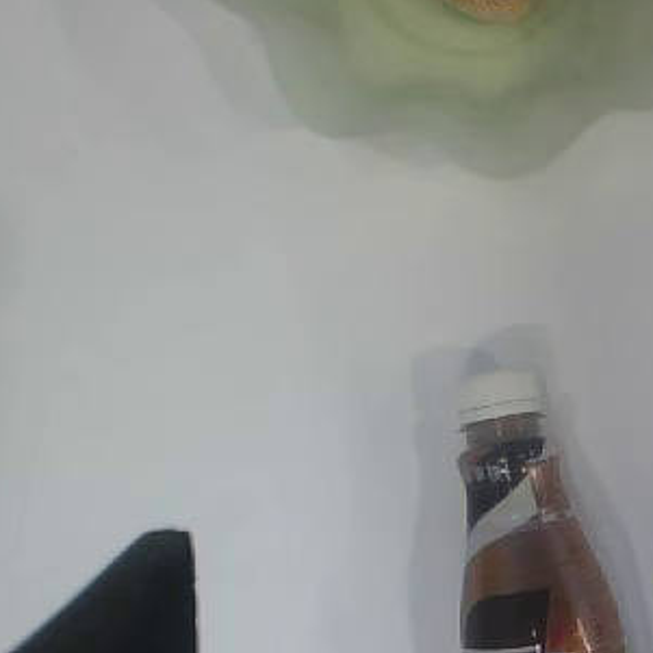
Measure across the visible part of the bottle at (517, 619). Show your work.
True size ≈ 5.4 cm
Edge pixels: (462, 630), (613, 601)
Apparent size = √((613 - 462)² + (630 - 601)²) = 154 px
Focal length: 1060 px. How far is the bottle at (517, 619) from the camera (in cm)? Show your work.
Distance from the camera = focal length × true size / apparent size = 1060 × 5.4 / 154 = 37.2 cm
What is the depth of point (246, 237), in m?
0.44
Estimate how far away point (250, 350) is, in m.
0.43
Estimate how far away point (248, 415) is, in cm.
42.7
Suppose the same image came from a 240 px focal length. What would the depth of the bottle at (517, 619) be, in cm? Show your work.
Distance from the camera = focal length × true size / apparent size = 240 × 5.4 / 154 = 8.4 cm
